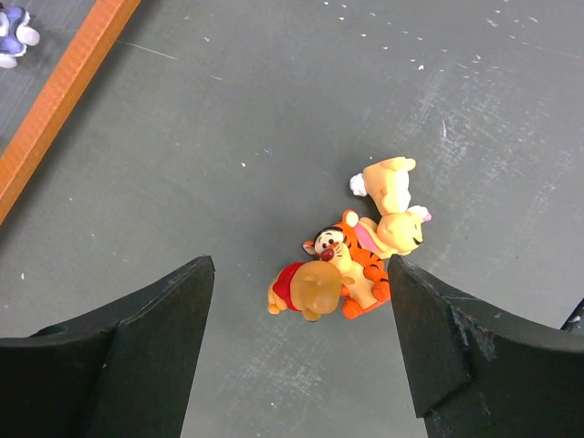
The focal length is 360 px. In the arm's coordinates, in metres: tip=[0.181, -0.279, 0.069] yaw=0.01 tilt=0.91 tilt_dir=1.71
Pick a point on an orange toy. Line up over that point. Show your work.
Orange toy: pixel (335, 245)
Where the gripper would land: (305, 261)
Gap right in the image ≈ 0.013 m
Gap up in the image ≈ 0.007 m
Image right, in the arm's axes = (cos(yaw), sin(yaw)) = (cos(0.01), sin(0.01)) = (1.000, 0.010)
Image up, in the arm's axes = (-sin(yaw), cos(yaw)) = (-0.010, 1.000)
Move = gap right * image right + gap up * image up = 0.013 * (1.000, 0.010) + 0.007 * (-0.010, 1.000) = (0.013, 0.007) m
Target = tip + move = (0.181, -0.279) + (0.013, 0.007) = (0.194, -0.272) m
Length of the move = sqrt(0.013^2 + 0.007^2) = 0.015 m
Lined up to begin with (within 0.02 m)? 0.015 < 0.02, so yes
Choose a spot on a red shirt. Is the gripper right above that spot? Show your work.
Red shirt: pixel (283, 283)
Where the gripper would land: (305, 261)
Gap right in the image ≈ -0.013 m
Gap up in the image ≈ -0.012 m
Image right, in the arm's axes = (cos(yaw), sin(yaw)) = (cos(0.01), sin(0.01)) = (1.000, 0.010)
Image up, in the arm's axes = (-sin(yaw), cos(yaw)) = (-0.010, 1.000)
Move = gap right * image right + gap up * image up = -0.013 * (1.000, 0.010) + (-0.012) * (-0.010, 1.000) = (-0.013, -0.012) m
Target = tip + move = (0.181, -0.279) + (-0.013, -0.012) = (0.168, -0.291) m
Length of the move = sqrt((-0.013)^2 + (-0.012)^2) = 0.018 m
Lined up (within 0.02 m)? 0.018 < 0.02, so yes
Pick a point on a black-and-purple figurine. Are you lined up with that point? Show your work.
Black-and-purple figurine: pixel (16, 36)
Where the gripper would land: (305, 261)
Gap right in the image ≈ -0.166 m
Gap up in the image ≈ 0.124 m
Image right, in the arm's axes = (cos(yaw), sin(yaw)) = (cos(0.01), sin(0.01)) = (1.000, 0.010)
Image up, in the arm's axes = (-sin(yaw), cos(yaw)) = (-0.010, 1.000)
Move = gap right * image right + gap up * image up = -0.166 * (1.000, 0.010) + 0.124 * (-0.010, 1.000) = (-0.167, 0.122) m
Target = tip + move = (0.181, -0.279) + (-0.167, 0.122) = (0.014, -0.157) m
Length of the move = sqrt((-0.167)^2 + 0.122^2) = 0.207 m
Lined up (within 0.02 m)? 0.207 >= 0.02, so no
